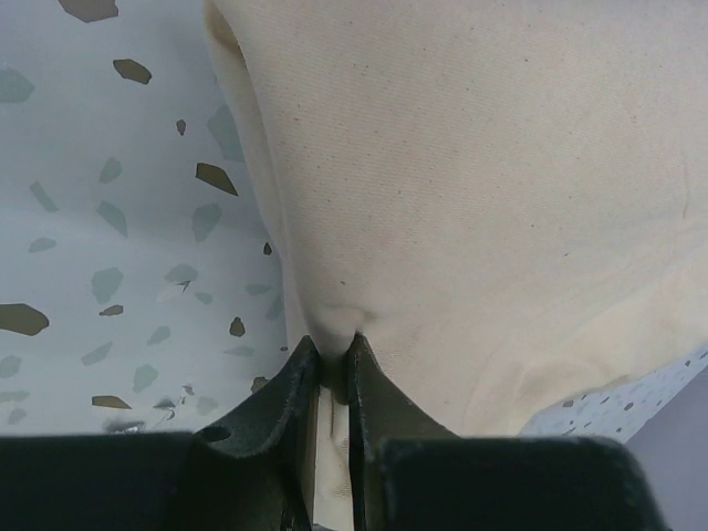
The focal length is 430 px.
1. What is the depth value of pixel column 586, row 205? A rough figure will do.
Relative to the camera, pixel column 586, row 205 sits at a depth of 21 cm.
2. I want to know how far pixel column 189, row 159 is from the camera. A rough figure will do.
Pixel column 189, row 159 lies at roughly 15 cm from the camera.
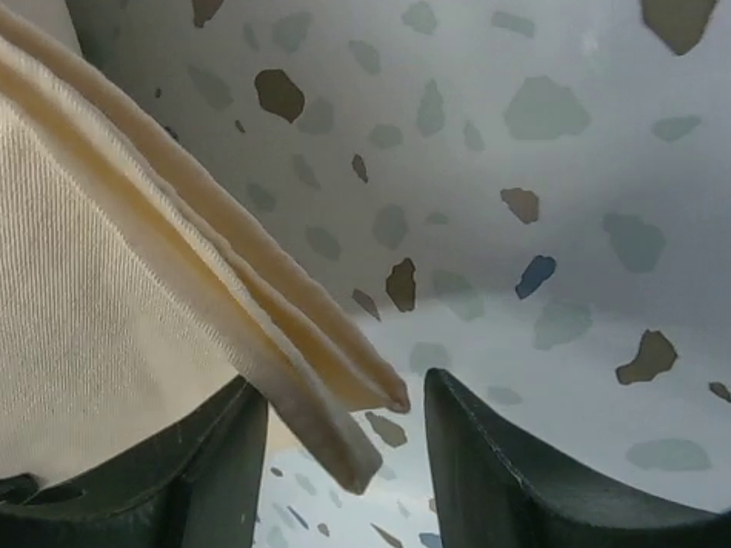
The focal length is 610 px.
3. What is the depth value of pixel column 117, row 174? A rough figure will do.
Relative to the camera, pixel column 117, row 174 sits at a depth of 12 cm.
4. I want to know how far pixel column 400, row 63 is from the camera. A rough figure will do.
Pixel column 400, row 63 lies at roughly 16 cm from the camera.
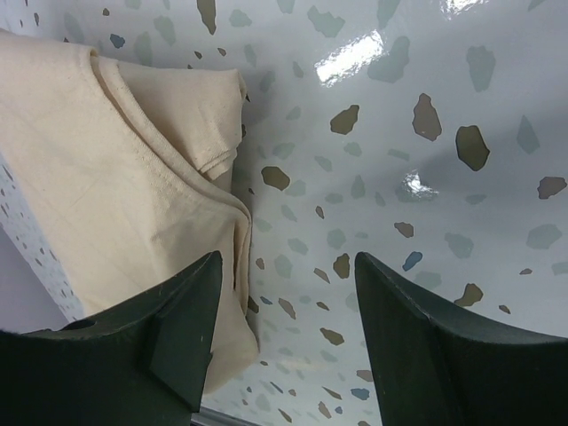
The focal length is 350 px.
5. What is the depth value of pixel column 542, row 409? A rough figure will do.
Relative to the camera, pixel column 542, row 409 sits at a depth of 4 cm.
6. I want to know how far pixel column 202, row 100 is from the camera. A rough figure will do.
Pixel column 202, row 100 lies at roughly 17 cm from the camera.
